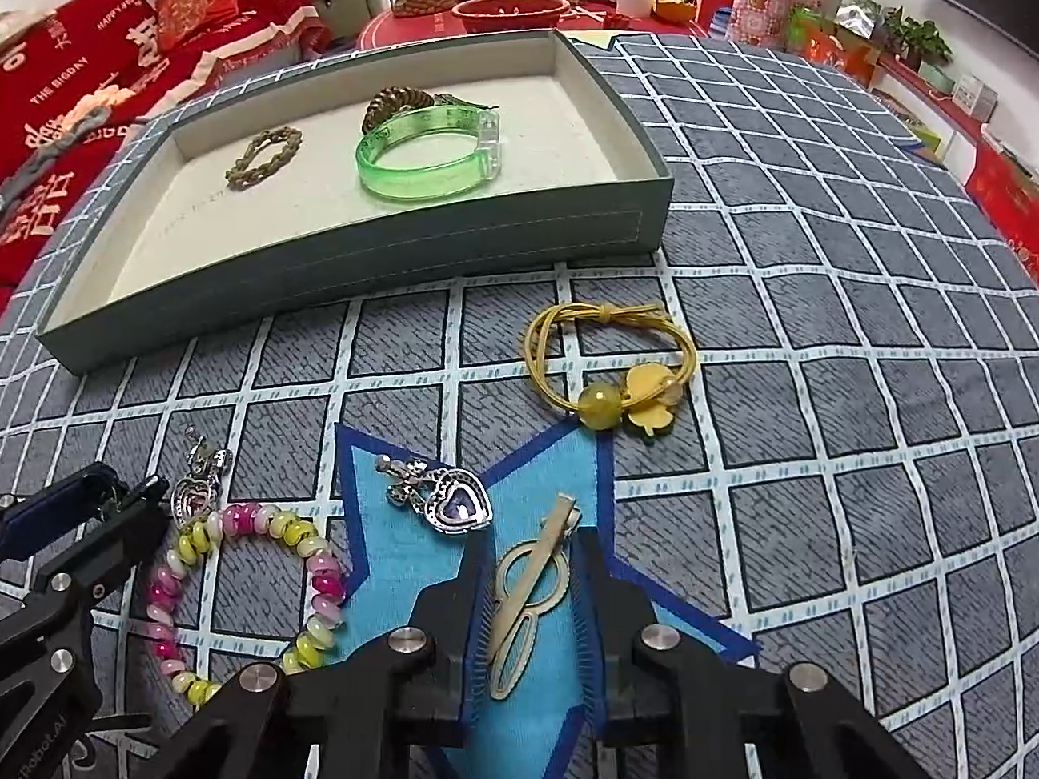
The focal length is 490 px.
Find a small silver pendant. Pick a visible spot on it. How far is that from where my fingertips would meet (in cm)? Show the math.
Where the fingertips would meet: at (532, 559), depth ≈ 12.9 cm
Small silver pendant: at (451, 499), depth ≈ 13.4 cm
Ahead = object depth - fingertip depth = 13.4 - 12.9 = 0.5 cm
Right of the fingertips ≈ -2.2 cm
Down from the fingertips ≈ -1.6 cm
Total distance = √(ahead² + right² + down²) = √(0.5² + (-2.2)² + (-1.6)²) = 2.8 cm
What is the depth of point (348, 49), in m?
1.799
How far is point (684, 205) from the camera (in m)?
0.200
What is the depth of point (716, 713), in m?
0.059
